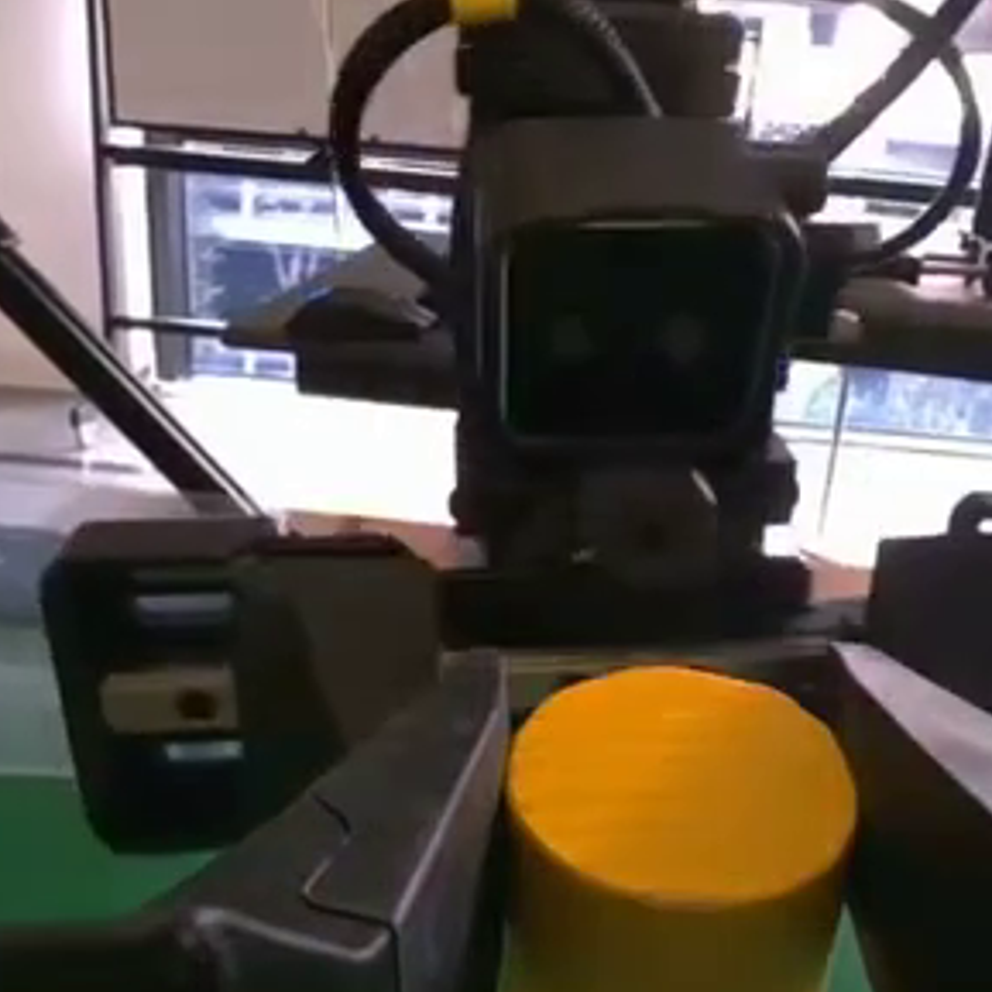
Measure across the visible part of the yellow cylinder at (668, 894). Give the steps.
Real size ≈ 2.6 cm
Opposite edges: (510, 888), (840, 902)
Apparent size = sqrt((840 - 510)^2 + (902 - 888)^2) = 330 px
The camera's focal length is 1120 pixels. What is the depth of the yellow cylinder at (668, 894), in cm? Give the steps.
Distance = focal length * real size / apparent size = 1120 * 2.6 / 330 = 8.8 cm
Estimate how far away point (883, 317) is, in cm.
89.7
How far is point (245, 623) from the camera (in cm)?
15.8
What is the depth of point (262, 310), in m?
1.034
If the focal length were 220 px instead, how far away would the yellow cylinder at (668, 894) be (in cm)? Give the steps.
Distance = focal length * real size / apparent size = 220 * 2.6 / 330 = 1.7 cm
